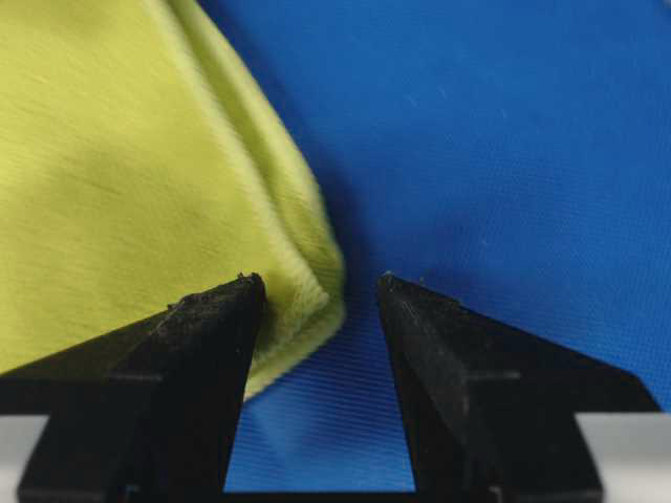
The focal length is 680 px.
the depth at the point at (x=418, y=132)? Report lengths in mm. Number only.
188

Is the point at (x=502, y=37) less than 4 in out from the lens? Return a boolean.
False

